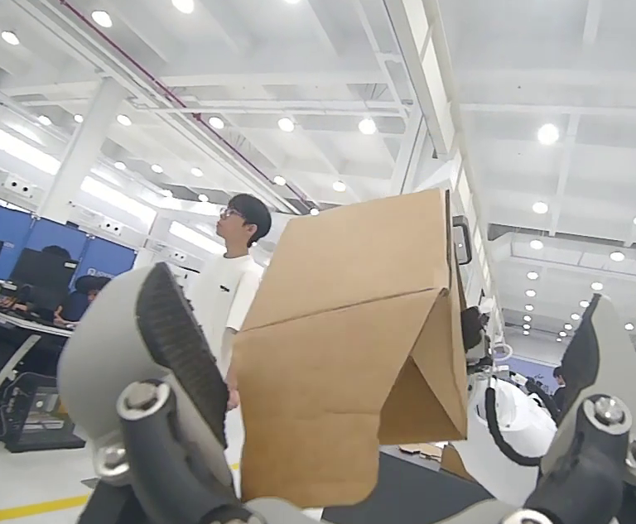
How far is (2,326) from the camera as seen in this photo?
2.787 meters

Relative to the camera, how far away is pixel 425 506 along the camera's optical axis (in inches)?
37.94

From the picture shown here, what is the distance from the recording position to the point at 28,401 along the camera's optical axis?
255.6 cm

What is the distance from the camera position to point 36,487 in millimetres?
2121

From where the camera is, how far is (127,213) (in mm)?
6651

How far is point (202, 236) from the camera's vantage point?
22.643 ft

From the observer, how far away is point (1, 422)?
8.389 feet

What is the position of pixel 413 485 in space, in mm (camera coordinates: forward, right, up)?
(998, 249, -596)

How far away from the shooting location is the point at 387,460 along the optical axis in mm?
1056

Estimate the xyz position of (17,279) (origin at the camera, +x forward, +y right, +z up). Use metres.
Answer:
(2.862, -1.969, -0.116)

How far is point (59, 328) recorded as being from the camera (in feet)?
9.367
